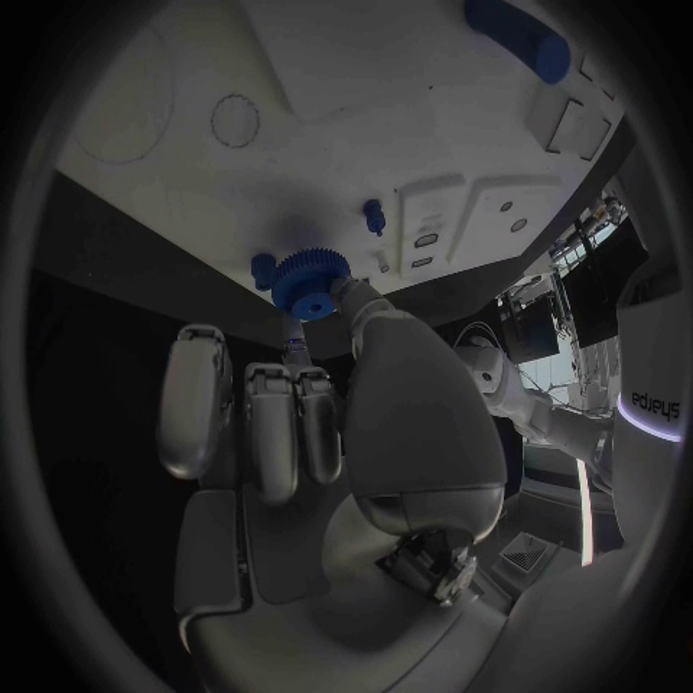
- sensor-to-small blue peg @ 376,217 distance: 12.5 centimeters.
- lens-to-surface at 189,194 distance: 7.8 centimeters.
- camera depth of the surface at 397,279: 25.1 centimeters.
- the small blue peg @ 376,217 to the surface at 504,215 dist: 14.2 centimeters.
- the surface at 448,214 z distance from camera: 13.7 centimeters.
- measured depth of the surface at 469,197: 12.5 centimeters.
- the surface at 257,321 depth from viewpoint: 27.3 centimeters.
